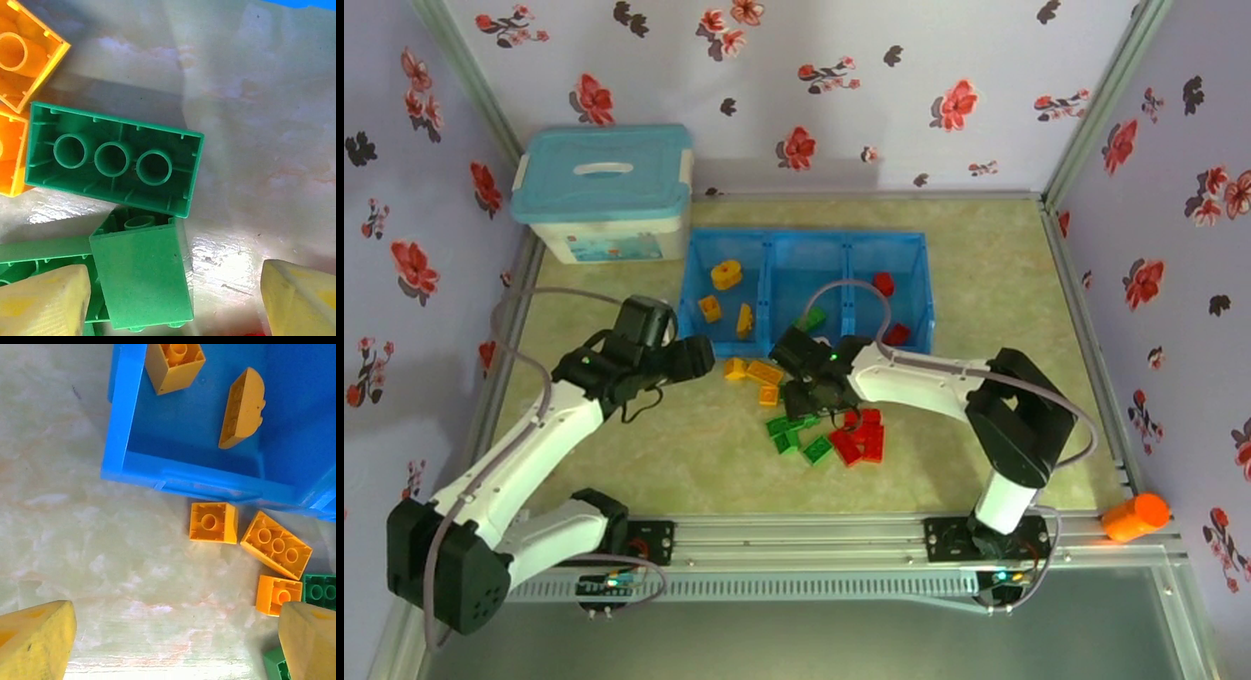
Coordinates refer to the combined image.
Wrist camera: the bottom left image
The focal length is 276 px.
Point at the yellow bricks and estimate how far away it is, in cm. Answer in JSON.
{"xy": [276, 545], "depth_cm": 24.3}
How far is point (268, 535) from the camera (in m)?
0.237
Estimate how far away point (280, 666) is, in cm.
22.9
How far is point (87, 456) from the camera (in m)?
0.218
